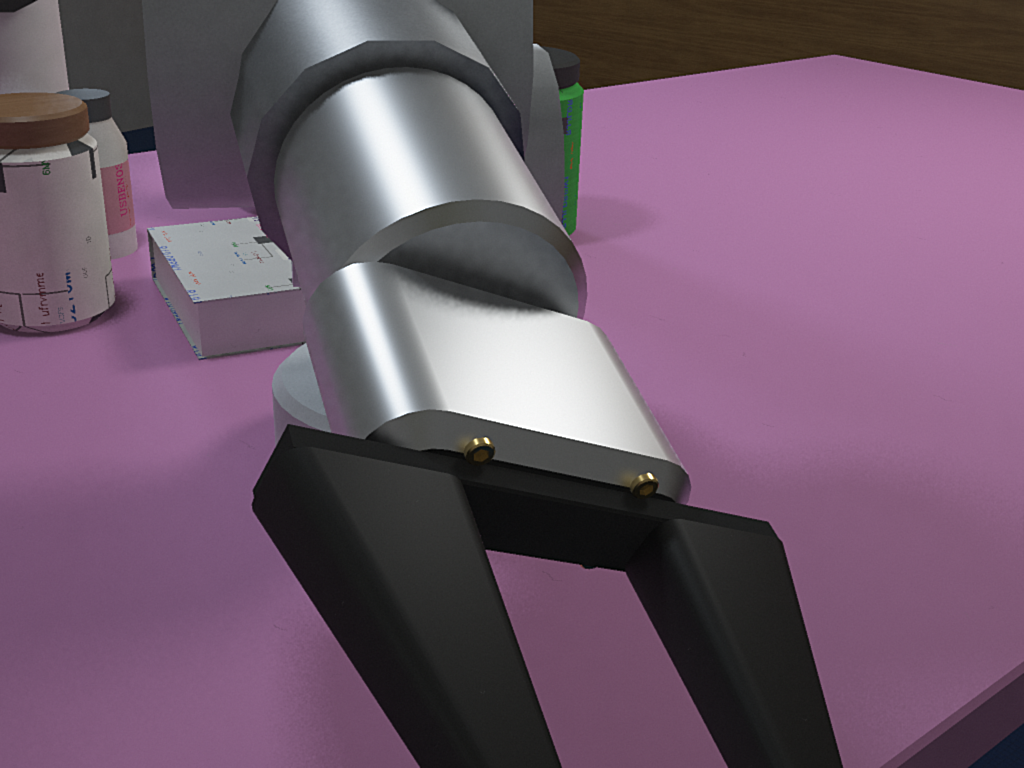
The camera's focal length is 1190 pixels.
Prompt: how far is it point (601, 419) to point (650, 266)
Use cm. Return JSON.
Response: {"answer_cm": 50.9}

Prompt: What's the camera's distance to point (175, 132) (cm)? Return JSON.
Response: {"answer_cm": 29.5}

Prompt: depth from camera for point (650, 266)
Use cm. Return JSON.
Response: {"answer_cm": 71.0}

Prompt: Estimate the depth separation of point (742, 388) relative to point (601, 419). Use cm. Return JSON.
Response: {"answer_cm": 34.7}

